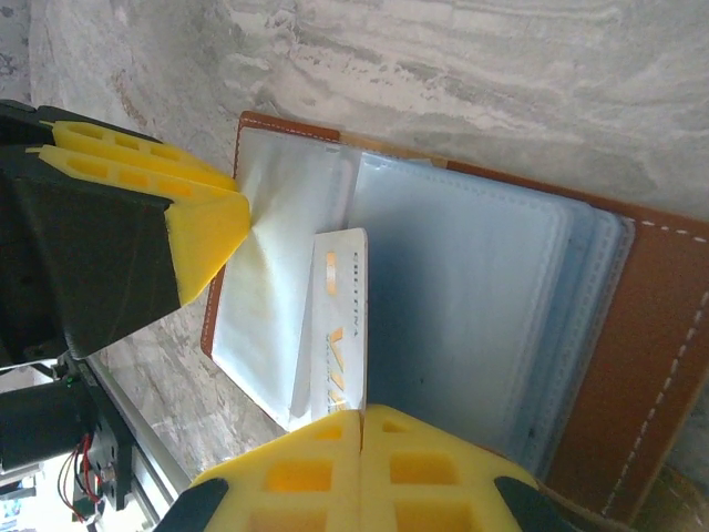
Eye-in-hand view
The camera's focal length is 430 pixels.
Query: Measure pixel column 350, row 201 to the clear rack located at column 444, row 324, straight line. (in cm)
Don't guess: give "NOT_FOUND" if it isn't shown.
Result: NOT_FOUND
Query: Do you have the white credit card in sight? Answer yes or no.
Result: Yes
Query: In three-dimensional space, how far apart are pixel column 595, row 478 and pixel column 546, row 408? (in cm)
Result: About 1.6 cm
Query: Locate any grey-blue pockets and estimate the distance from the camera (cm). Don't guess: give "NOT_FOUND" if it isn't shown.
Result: column 465, row 299, 9.1 cm
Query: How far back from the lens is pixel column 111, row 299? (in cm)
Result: About 12.5 cm
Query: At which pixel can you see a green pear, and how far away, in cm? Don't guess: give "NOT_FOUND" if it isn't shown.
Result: NOT_FOUND
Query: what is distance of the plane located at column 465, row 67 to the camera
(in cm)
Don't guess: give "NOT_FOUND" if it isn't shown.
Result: NOT_FOUND
